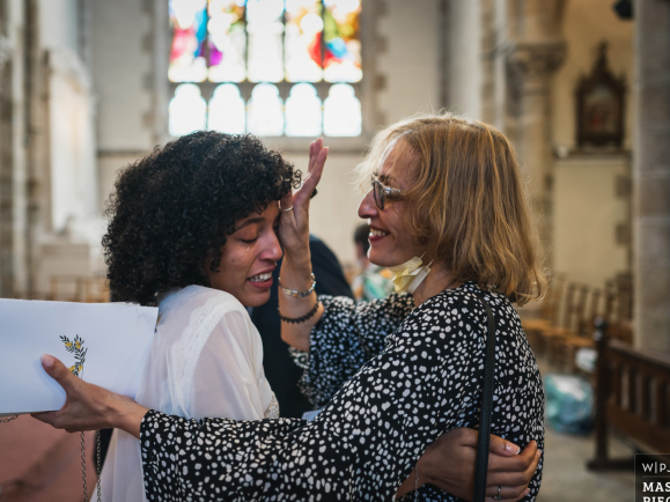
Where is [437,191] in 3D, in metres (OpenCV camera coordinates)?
(0.21, -0.12, 1.06)

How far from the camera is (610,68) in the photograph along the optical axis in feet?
23.9

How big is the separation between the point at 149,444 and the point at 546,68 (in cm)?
656

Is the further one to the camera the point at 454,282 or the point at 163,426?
the point at 454,282

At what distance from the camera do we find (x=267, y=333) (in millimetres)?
1512

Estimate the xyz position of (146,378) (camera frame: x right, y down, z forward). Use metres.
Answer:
(-0.35, 0.24, 0.95)

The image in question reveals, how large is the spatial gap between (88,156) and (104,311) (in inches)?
359

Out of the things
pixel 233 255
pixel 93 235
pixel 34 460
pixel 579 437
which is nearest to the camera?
pixel 233 255

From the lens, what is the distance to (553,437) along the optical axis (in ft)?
12.8

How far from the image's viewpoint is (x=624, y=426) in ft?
10.5

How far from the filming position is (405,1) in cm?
974

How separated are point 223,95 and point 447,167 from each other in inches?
371

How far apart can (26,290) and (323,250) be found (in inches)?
256

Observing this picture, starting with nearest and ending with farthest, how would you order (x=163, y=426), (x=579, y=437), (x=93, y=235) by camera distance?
(x=163, y=426)
(x=579, y=437)
(x=93, y=235)

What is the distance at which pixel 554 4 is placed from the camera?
6.15m

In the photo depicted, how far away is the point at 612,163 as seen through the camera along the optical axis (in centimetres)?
736

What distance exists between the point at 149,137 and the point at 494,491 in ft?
31.7

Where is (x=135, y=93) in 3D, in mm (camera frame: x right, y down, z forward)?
(-3667, -2909, 9516)

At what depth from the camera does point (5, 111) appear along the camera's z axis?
649 centimetres

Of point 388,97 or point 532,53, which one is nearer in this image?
point 532,53

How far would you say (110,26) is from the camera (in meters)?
9.37

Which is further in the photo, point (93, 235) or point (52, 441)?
point (93, 235)

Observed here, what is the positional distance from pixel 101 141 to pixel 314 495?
9914 mm
